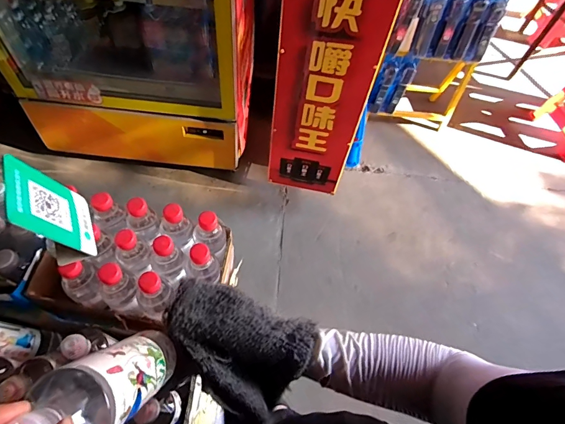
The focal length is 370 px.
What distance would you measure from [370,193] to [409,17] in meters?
0.824

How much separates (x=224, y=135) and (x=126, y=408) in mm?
1364

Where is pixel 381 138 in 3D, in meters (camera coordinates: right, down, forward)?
(0.539, -0.403, 2.041)

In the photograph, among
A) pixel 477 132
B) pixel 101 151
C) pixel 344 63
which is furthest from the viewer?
pixel 477 132

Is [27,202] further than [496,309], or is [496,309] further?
[496,309]

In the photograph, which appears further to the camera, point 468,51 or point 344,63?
point 468,51

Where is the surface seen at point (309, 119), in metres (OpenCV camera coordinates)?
(0.094, -0.331, 1.326)

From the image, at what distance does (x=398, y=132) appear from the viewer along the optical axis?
2143 millimetres

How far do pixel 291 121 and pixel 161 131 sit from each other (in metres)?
0.587

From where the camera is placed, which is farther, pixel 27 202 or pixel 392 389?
pixel 27 202

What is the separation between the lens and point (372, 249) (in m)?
1.765

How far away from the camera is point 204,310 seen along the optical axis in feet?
1.348

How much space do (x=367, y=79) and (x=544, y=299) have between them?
1.348 metres

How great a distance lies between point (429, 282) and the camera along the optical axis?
171.1 centimetres

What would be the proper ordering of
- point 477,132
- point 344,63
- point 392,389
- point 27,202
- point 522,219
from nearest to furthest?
point 392,389
point 27,202
point 344,63
point 522,219
point 477,132

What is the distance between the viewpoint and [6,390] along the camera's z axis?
0.515 metres

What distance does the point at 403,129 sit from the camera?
2.196 m

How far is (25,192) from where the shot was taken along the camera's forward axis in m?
0.499

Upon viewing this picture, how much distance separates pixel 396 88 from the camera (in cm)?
193.4

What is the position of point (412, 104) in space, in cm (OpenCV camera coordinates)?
(82.1, -68.6, 237.8)

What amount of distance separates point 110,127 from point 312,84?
35.84 inches

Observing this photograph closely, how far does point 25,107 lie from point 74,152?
27.8 cm

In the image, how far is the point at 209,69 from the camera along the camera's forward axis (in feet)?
6.413
